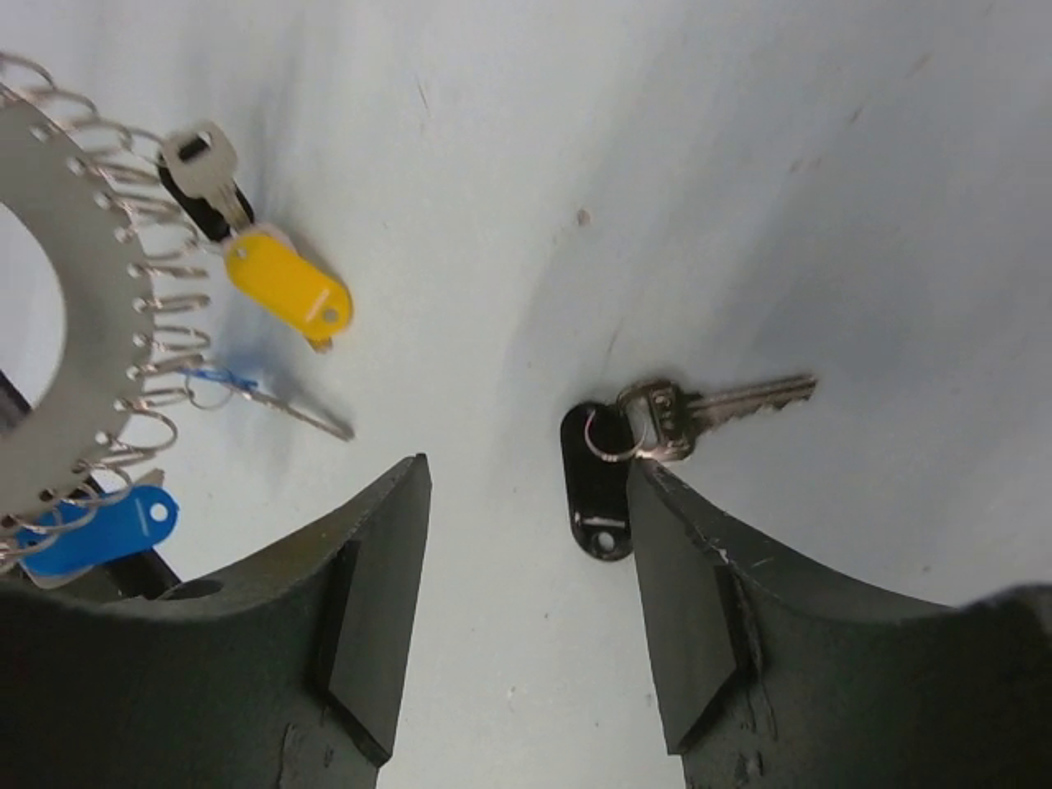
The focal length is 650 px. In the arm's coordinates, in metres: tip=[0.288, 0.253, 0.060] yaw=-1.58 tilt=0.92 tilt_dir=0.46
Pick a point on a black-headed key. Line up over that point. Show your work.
Black-headed key: at (597, 484)
Going straight down, the gripper lands at: (601, 445)
Error right in the image ~ -0.003 m
Error up in the image ~ -0.012 m
Image right, in the arm's axes = (cos(yaw), sin(yaw)) = (cos(-1.58), sin(-1.58)) = (-0.009, -1.000)
Image up, in the arm's axes = (-sin(yaw), cos(yaw)) = (1.000, -0.009)
Move = error right * image right + error up * image up = -0.003 * (-0.009, -1.000) + (-0.012) * (1.000, -0.009) = (-0.012, 0.003) m
Goal = tip + move = (0.288, 0.253) + (-0.012, 0.003) = (0.276, 0.256) m
Distance to move = sqrt((-0.012)**2 + 0.003**2) = 0.012 m
Lined up before the move (within 0.02 m)? 0.012 < 0.02, so yes
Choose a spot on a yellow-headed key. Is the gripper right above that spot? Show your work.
Yellow-headed key: at (288, 290)
Going straight down, the gripper lands at: (601, 445)
Error right in the image ~ -0.116 m
Error up in the image ~ 0.048 m
Image right, in the arm's axes = (cos(yaw), sin(yaw)) = (cos(-1.58), sin(-1.58)) = (-0.009, -1.000)
Image up, in the arm's axes = (-sin(yaw), cos(yaw)) = (1.000, -0.009)
Move = error right * image right + error up * image up = -0.116 * (-0.009, -1.000) + 0.048 * (1.000, -0.009) = (0.049, 0.116) m
Goal = tip + move = (0.288, 0.253) + (0.049, 0.116) = (0.337, 0.369) m
Distance to move = sqrt(0.049**2 + 0.116**2) = 0.126 m
Lined up (within 0.02 m)? 0.126 >= 0.02, so no
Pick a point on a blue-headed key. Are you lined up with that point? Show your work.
Blue-headed key: at (102, 530)
Going straight down, the gripper lands at: (601, 445)
Error right in the image ~ -0.161 m
Error up in the image ~ -0.034 m
Image right, in the arm's axes = (cos(yaw), sin(yaw)) = (cos(-1.58), sin(-1.58)) = (-0.009, -1.000)
Image up, in the arm's axes = (-sin(yaw), cos(yaw)) = (1.000, -0.009)
Move = error right * image right + error up * image up = -0.161 * (-0.009, -1.000) + (-0.034) * (1.000, -0.009) = (-0.033, 0.161) m
Goal = tip + move = (0.288, 0.253) + (-0.033, 0.161) = (0.255, 0.414) m
Distance to move = sqrt((-0.033)**2 + 0.161**2) = 0.164 m
Lined up (within 0.02 m)? 0.164 >= 0.02, so no
